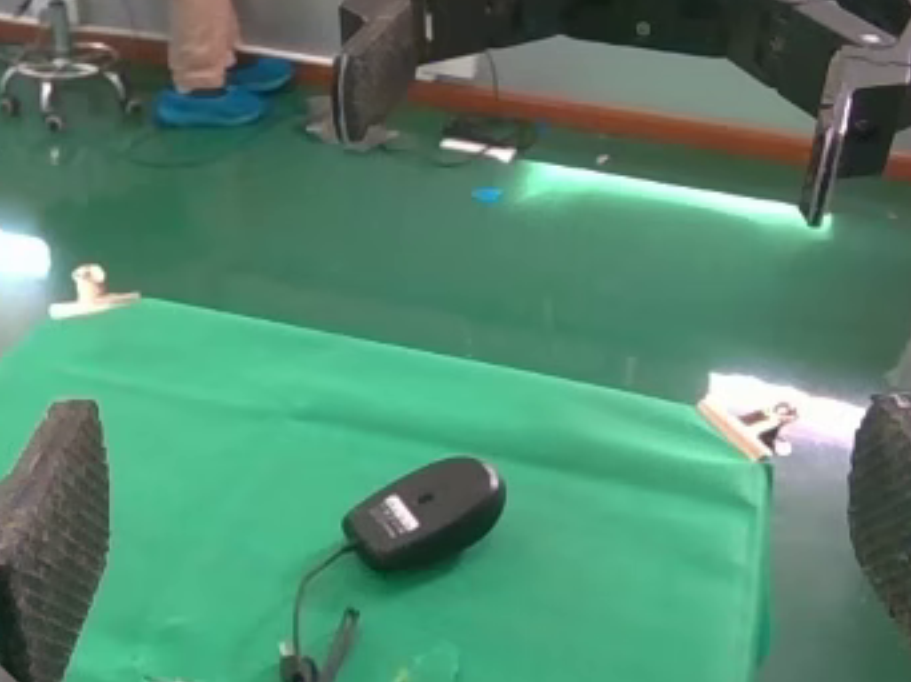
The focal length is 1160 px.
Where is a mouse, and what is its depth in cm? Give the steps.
Pixel: (427, 510)
Edges: (405, 474), (447, 557)
Size in the image = sqrt((447 - 405)**2 + (557 - 474)**2) = 93 px
Actual size ~ 6.2 cm
Depth = focal length * actual size / size in the image = 1160 * 6.2 / 93 = 77.3 cm
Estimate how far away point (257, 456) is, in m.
0.830
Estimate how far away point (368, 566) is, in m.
0.734
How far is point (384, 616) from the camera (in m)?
0.699
